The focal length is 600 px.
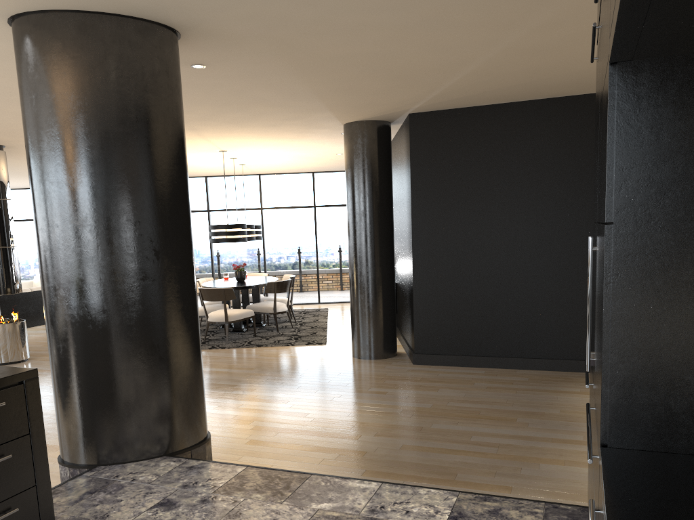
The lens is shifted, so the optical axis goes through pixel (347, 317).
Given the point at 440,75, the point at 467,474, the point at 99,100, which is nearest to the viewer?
the point at 99,100

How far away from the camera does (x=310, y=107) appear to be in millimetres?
5865

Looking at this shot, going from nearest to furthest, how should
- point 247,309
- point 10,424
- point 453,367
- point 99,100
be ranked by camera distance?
point 10,424 < point 99,100 < point 453,367 < point 247,309

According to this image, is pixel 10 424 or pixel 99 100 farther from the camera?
pixel 99 100

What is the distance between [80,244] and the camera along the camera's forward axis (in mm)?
3326

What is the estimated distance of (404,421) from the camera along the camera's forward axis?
4781mm

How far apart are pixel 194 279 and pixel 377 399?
2296mm

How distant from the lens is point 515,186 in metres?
6.08

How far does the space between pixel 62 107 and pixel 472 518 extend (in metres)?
2.97

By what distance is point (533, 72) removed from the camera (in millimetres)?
4854

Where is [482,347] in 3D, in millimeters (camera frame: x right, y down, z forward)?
(1458, 328, 6450)

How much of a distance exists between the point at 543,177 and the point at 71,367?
4671 millimetres

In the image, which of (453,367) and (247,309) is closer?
(453,367)

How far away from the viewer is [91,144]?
3.26 metres

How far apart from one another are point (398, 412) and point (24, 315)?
23.6ft

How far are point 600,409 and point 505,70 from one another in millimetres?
4057

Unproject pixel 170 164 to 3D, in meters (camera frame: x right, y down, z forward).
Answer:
(-1.04, -0.90, 3.52)

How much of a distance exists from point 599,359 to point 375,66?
361cm

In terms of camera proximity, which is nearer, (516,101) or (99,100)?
(99,100)

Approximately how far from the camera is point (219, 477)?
328 centimetres

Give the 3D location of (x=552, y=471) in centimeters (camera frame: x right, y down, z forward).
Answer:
(127, 96, 371)

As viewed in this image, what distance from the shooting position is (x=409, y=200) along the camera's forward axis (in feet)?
21.7

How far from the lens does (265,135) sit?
7.47 meters
